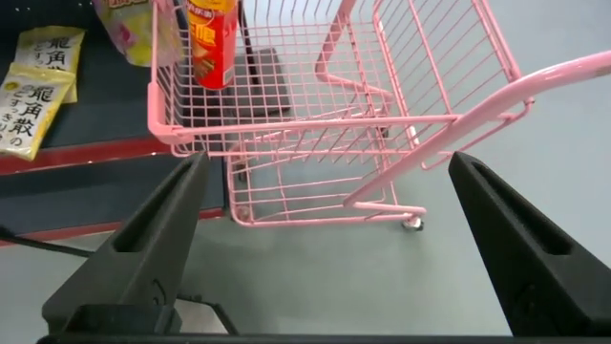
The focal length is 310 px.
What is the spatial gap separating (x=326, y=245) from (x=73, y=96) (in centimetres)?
79.0

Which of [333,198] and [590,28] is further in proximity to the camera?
[590,28]

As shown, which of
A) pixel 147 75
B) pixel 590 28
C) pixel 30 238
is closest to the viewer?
pixel 147 75

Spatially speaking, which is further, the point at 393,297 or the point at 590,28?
the point at 590,28

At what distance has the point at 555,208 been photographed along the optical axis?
3.796 ft

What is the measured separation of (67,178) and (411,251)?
44.63 inches

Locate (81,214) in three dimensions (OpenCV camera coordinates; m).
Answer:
(-0.678, 0.123, 0.961)

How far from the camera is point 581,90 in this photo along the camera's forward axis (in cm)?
130.4

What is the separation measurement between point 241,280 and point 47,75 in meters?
0.729

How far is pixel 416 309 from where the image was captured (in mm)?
996

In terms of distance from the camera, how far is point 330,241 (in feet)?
3.455

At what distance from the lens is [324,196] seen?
1.067 m

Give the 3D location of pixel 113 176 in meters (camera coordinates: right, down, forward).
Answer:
(-0.600, 0.007, 0.992)

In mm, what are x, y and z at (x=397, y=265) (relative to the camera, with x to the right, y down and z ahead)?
(311, 301, 1038)

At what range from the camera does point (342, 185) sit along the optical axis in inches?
43.16

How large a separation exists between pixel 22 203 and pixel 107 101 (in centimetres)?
60.9

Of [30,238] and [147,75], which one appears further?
[30,238]

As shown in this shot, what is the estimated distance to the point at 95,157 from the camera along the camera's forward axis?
0.627m

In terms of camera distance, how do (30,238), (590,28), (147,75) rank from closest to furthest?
(147,75) → (30,238) → (590,28)

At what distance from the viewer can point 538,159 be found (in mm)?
1212

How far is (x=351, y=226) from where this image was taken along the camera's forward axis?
1.071m

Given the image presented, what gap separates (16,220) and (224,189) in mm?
623

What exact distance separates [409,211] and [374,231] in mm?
232
